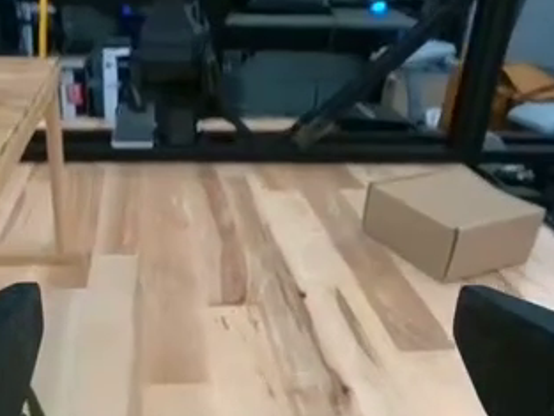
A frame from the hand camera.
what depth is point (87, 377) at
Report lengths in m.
0.361 meters
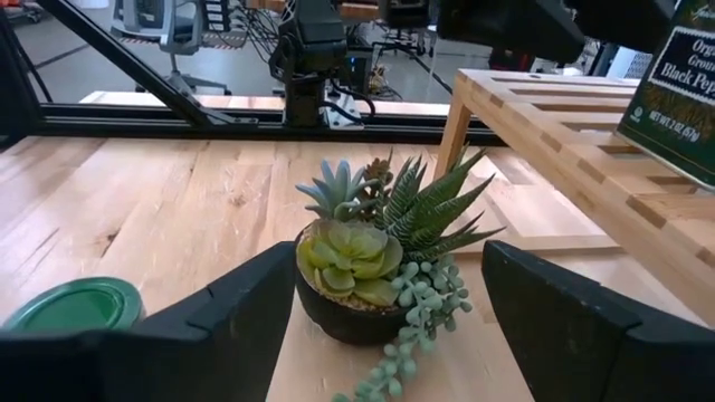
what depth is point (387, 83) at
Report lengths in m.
3.406 meters
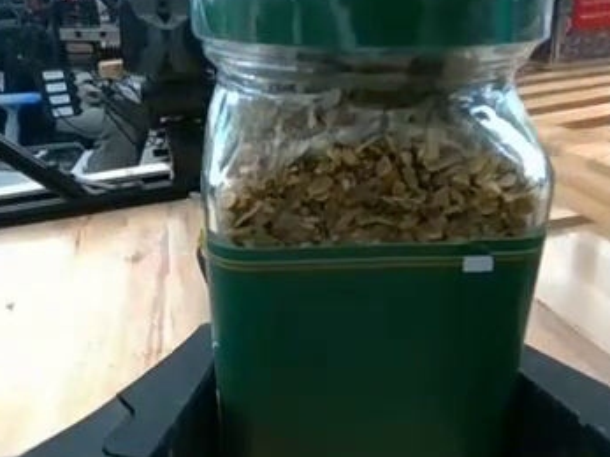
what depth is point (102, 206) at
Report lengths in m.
0.662 meters
